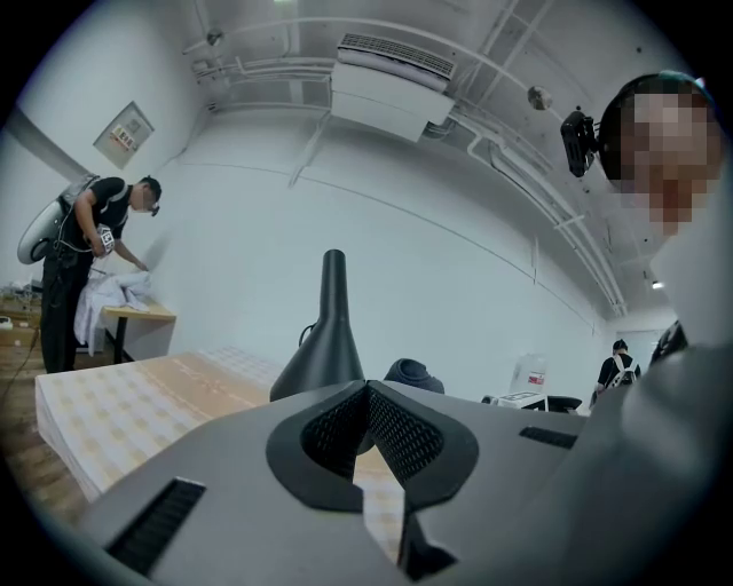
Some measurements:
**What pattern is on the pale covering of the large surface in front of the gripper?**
A checked pattern

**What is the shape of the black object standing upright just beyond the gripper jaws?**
It is shaped like a bottle or funnel, with a wide base narrowing to a tall neck.

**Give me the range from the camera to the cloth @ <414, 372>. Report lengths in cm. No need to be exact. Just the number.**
21

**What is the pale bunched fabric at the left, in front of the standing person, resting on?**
It is resting on a wooden-topped table.

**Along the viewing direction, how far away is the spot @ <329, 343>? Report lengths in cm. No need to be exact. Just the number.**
22

